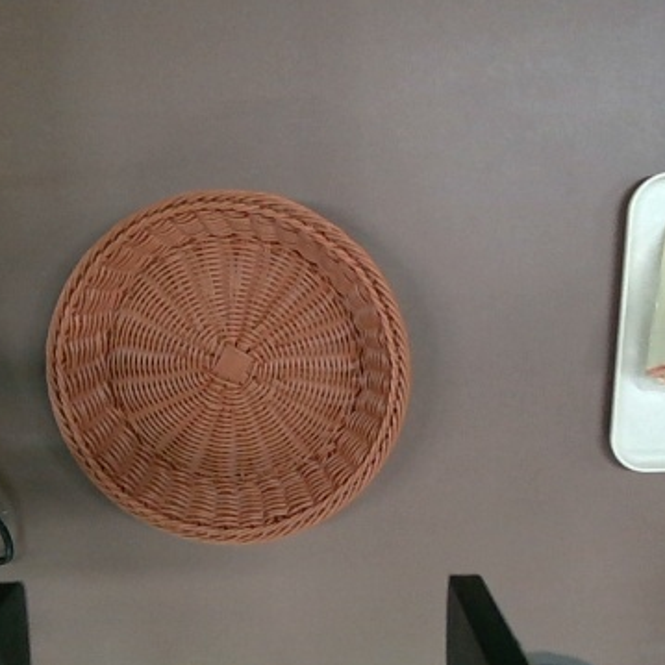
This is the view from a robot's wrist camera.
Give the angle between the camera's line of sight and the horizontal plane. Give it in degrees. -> 80°
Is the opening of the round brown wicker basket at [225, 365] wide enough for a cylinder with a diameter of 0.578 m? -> no
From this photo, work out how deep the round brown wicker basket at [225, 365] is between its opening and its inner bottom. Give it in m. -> 0.046 m
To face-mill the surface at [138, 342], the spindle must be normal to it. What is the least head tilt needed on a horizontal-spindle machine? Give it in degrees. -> 82°
